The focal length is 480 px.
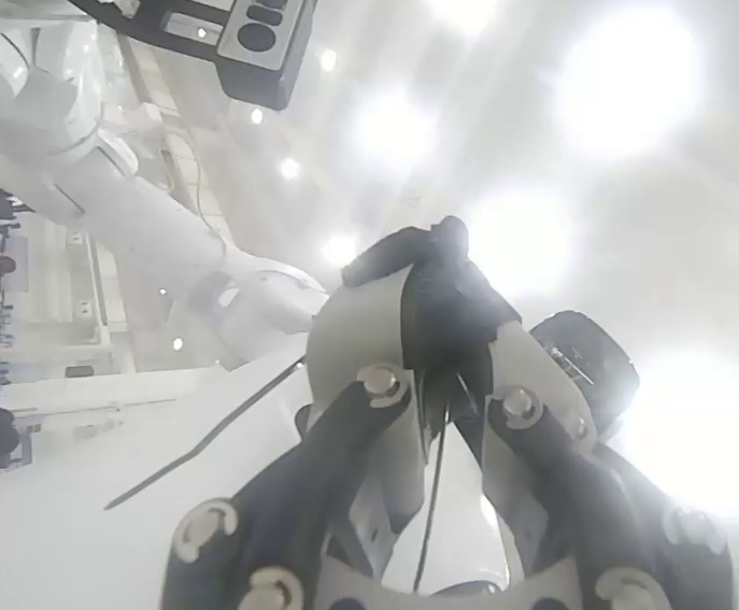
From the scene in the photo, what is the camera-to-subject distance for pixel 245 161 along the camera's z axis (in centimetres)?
636.4

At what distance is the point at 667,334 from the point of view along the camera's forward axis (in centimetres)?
357.6

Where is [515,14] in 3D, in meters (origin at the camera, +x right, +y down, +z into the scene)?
(1.387, -2.721, 4.165)

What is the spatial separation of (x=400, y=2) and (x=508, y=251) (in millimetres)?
2906

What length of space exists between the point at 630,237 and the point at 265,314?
3.92 meters

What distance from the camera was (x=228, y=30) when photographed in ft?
0.82

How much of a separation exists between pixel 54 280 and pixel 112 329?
31.95 inches

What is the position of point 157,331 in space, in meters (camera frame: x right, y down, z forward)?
(-2.543, 0.305, 6.718)

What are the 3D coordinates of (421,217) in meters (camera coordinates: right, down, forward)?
(0.592, -0.932, 4.985)

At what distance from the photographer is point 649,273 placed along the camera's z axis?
361.3 centimetres

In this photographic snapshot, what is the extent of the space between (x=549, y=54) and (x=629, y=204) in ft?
5.16

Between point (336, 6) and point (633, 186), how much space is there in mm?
3938

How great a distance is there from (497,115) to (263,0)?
15.122ft

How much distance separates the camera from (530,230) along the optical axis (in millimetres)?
4211

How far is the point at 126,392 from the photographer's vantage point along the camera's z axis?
20.274 ft

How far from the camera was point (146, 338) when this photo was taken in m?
6.71

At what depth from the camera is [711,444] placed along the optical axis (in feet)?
11.04

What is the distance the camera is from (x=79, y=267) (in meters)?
6.63
